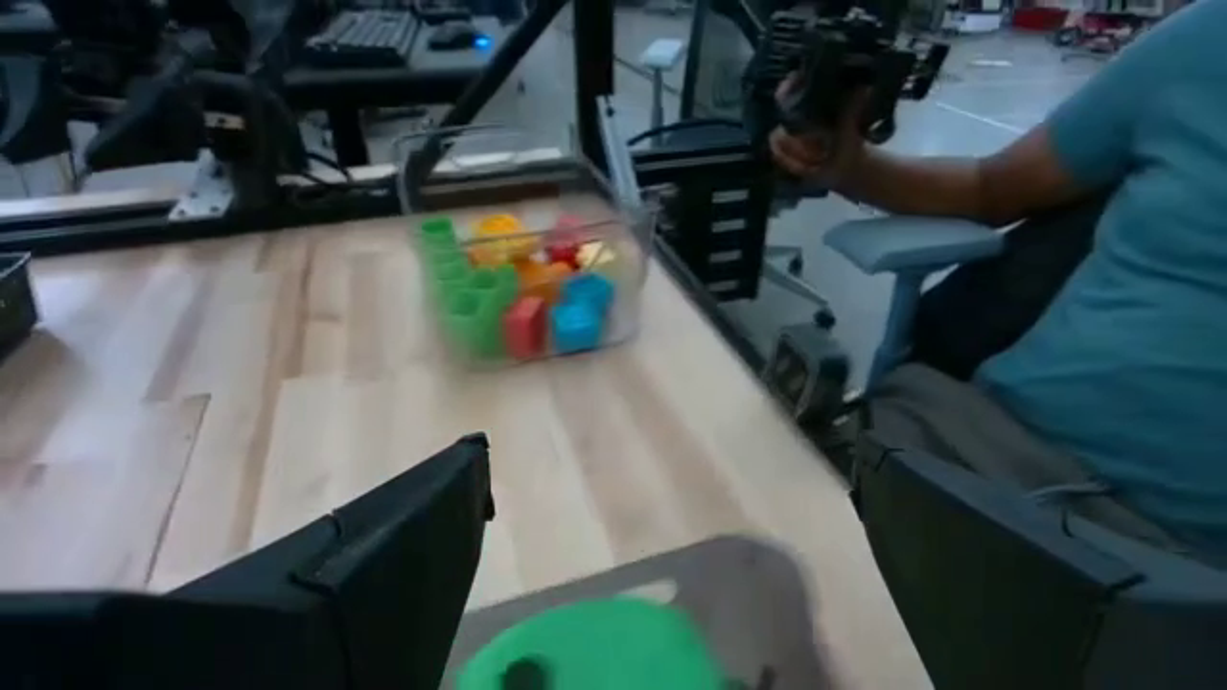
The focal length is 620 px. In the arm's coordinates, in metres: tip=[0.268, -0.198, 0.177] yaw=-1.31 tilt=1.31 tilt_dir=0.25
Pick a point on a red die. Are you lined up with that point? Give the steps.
Red die: pixel (526, 315)
Where the gripper would land if lowered vertically: below the image
Error right in the image ≈ -0.074 m
Error up in the image ≈ 0.307 m
Image right, in the arm's axes = (cos(yaw), sin(yaw)) = (cos(-1.31), sin(-1.31)) = (0.258, -0.966)
Image up, in the arm's axes = (-sin(yaw), cos(yaw)) = (0.966, 0.258)
Move = error right × image right + error up × image up = -0.074 × (0.258, -0.966) + 0.307 × (0.966, 0.258) = (0.277, 0.151) m
Target = tip + move = (0.268, -0.198) + (0.277, 0.151) = (0.545, -0.047) m
Length of the move = √(0.277² + 0.151²) = 0.315 m
Lined up (within 0.02 m)? 0.315 ≥ 0.02, so no
